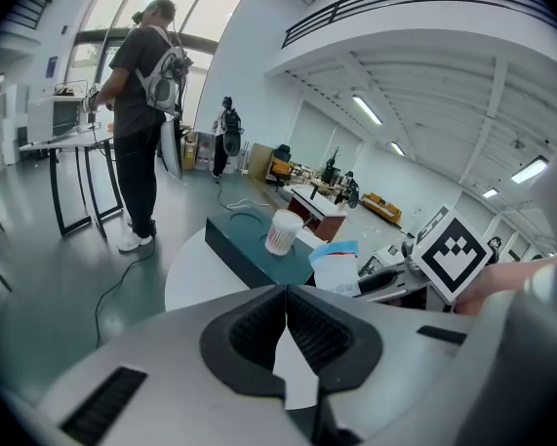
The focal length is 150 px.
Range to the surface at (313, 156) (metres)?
It's about 4.687 metres away.
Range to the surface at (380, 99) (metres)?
It's about 2.055 metres away.
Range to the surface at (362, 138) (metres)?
It's about 5.028 metres away.
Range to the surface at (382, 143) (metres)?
It's about 4.717 metres away.
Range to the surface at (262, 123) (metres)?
It's about 3.237 metres away.
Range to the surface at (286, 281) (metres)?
It's about 0.239 metres away.
